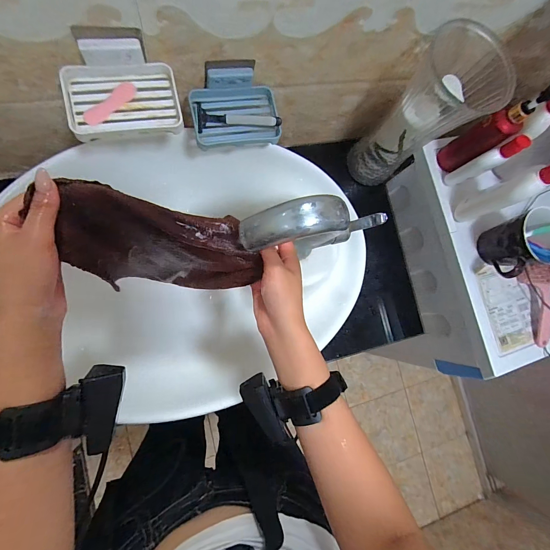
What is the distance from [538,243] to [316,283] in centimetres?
40.3

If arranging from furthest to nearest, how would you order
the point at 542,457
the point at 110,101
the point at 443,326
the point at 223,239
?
the point at 542,457, the point at 443,326, the point at 110,101, the point at 223,239

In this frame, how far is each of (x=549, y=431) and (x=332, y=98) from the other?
161.3cm

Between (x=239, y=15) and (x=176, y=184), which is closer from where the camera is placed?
(x=239, y=15)

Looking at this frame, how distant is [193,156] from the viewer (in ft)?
1.681

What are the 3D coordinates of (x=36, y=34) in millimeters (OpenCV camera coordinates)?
(-249, -251, 316)

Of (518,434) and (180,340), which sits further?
(518,434)

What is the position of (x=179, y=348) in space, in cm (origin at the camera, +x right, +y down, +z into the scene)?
(-16.8, 12.9, 53.1)

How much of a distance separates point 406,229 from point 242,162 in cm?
40.0

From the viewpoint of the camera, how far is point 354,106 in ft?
1.919

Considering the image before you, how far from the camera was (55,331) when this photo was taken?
0.254 metres

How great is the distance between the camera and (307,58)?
435 mm

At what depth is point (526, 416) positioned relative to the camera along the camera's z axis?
1.355 metres

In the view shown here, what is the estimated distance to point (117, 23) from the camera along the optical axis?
326 millimetres

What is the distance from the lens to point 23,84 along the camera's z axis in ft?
1.216

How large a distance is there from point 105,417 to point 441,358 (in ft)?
2.196

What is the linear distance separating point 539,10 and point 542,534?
1.736 meters

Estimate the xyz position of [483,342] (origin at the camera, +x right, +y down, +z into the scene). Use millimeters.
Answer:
(392, 128, 570)

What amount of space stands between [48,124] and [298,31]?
1.250 feet

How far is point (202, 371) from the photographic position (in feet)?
1.653

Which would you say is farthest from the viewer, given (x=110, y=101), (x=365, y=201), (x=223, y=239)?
(x=365, y=201)

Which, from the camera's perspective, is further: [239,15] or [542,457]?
[542,457]

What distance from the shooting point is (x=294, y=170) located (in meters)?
0.521
